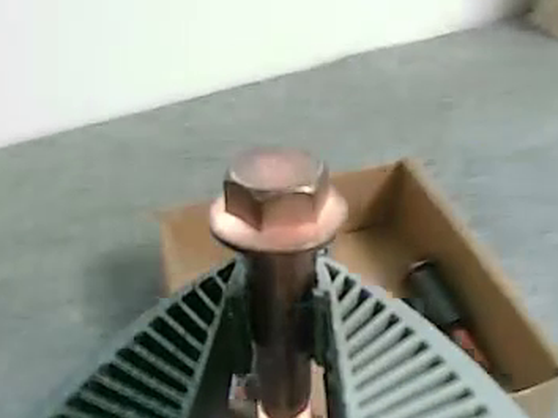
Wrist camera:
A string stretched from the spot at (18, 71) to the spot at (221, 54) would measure 15.4 centimetres.
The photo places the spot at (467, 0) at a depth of 66.6 centimetres.
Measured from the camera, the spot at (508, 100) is 58.6 centimetres away.
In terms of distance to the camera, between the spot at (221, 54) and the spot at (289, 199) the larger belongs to the spot at (221, 54).
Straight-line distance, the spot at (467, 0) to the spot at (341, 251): 35.6 centimetres.
